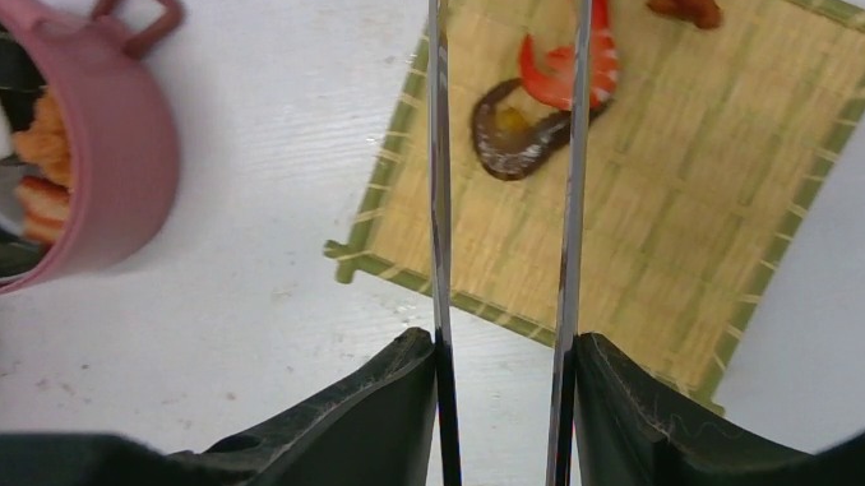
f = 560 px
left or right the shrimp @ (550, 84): right
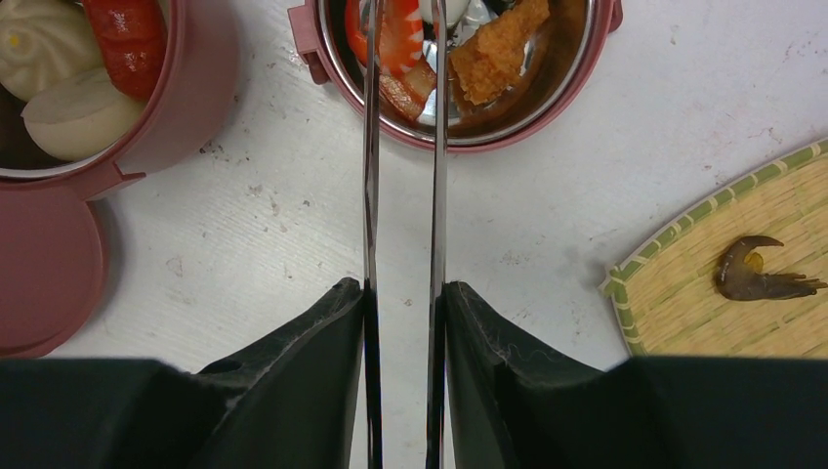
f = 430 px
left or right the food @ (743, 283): right
